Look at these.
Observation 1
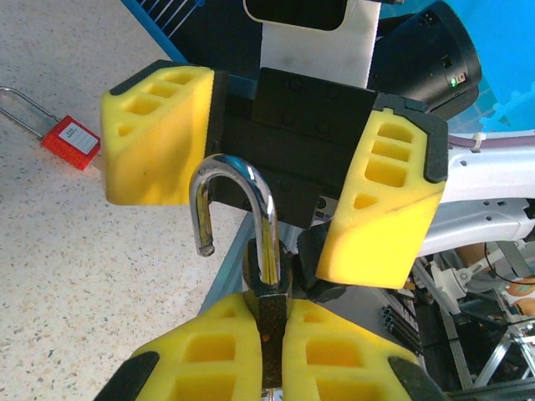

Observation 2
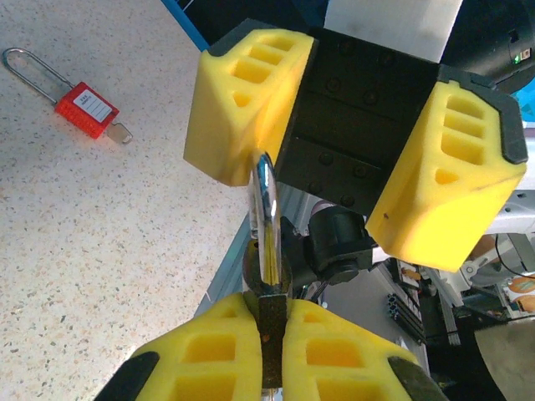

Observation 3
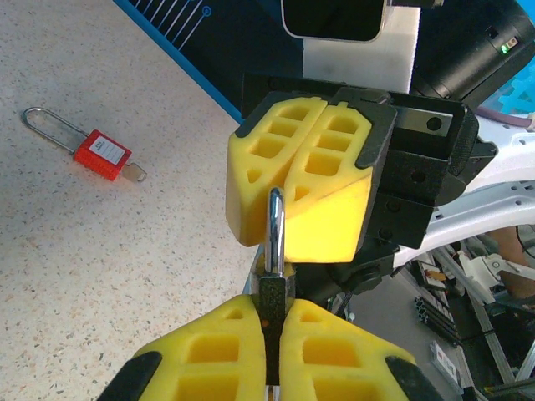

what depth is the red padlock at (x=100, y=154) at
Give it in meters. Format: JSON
{"estimate_m": 0.336}

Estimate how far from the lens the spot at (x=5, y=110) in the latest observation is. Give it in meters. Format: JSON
{"estimate_m": 0.311}

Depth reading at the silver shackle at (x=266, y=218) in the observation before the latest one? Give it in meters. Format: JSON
{"estimate_m": 0.069}

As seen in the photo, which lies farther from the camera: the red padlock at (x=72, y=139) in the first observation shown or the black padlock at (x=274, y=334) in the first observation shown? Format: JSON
{"estimate": "red padlock"}

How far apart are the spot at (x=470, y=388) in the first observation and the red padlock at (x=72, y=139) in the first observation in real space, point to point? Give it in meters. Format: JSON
{"estimate_m": 3.916}

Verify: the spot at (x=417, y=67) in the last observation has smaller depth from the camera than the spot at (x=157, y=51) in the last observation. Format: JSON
{"estimate": true}

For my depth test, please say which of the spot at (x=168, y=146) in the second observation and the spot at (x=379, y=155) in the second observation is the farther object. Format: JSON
{"estimate": "spot at (x=168, y=146) in the second observation"}

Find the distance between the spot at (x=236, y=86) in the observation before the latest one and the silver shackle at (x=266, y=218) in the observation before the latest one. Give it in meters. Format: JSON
{"estimate_m": 0.037}

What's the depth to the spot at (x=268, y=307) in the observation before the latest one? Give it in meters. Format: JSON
{"estimate_m": 0.074}

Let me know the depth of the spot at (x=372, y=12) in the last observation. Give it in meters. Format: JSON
{"estimate_m": 0.122}

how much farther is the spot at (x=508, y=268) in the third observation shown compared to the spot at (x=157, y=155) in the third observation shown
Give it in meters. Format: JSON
{"estimate_m": 0.746}

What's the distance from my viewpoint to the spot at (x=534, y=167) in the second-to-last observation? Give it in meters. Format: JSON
{"estimate_m": 0.285}

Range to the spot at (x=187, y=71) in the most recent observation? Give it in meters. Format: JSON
{"estimate_m": 0.623}

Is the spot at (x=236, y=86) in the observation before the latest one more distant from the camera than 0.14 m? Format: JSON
{"estimate": false}

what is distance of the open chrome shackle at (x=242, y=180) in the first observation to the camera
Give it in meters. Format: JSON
{"estimate_m": 0.069}

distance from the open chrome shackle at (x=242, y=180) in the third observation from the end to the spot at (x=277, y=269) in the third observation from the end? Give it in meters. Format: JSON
{"estimate_m": 0.022}

